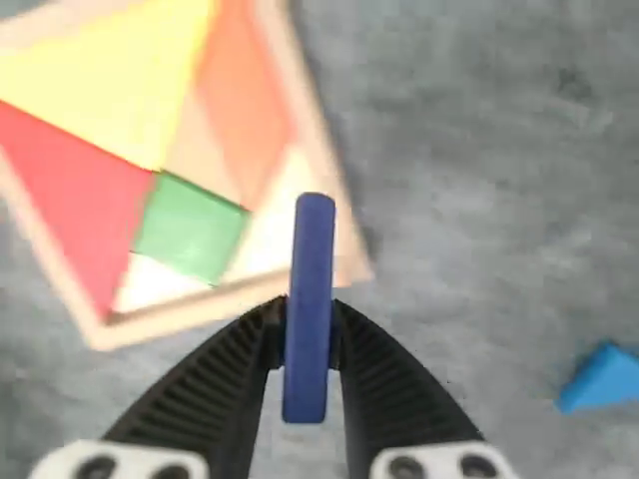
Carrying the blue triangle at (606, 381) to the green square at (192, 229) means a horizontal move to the left in the frame.
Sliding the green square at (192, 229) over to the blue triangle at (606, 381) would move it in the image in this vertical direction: down.
